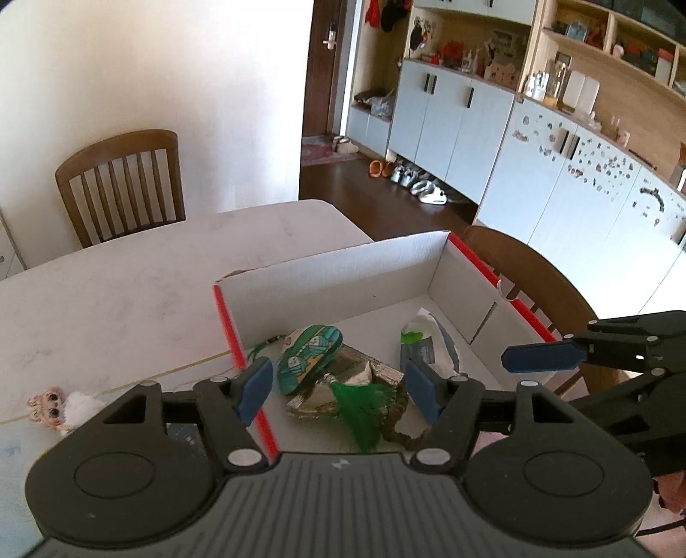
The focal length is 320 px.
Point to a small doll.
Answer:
(46, 405)

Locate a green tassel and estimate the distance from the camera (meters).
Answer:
[364, 407], 0.266 meters

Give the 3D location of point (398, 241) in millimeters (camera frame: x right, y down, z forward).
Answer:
(63, -49, 347)

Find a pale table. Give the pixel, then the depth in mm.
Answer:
(128,292), 383 mm

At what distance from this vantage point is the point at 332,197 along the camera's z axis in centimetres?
216.9

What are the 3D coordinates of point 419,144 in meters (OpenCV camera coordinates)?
(0.587, -1.052, 2.178)

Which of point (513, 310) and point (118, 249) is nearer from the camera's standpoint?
point (513, 310)

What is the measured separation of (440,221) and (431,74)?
1.073 metres

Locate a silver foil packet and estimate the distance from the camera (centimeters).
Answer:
(364, 374), 28.3 centimeters

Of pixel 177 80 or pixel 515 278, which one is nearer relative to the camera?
pixel 515 278

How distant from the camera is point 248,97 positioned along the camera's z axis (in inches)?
39.36

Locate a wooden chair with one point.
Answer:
[120, 184]

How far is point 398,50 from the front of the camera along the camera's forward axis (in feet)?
7.449

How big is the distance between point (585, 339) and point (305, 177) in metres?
2.391

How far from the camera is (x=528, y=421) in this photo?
0.064 meters

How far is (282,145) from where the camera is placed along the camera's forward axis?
3.992 feet

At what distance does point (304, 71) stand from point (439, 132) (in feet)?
4.195

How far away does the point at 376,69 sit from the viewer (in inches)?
99.13

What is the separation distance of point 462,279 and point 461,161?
1871 mm

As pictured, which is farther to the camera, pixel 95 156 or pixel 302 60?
pixel 302 60

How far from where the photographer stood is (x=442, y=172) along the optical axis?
82.78 inches

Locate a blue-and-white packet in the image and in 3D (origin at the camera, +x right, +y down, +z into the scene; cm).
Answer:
[425,347], at (9.0, 6.6, 33.3)

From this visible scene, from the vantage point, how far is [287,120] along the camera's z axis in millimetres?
1151
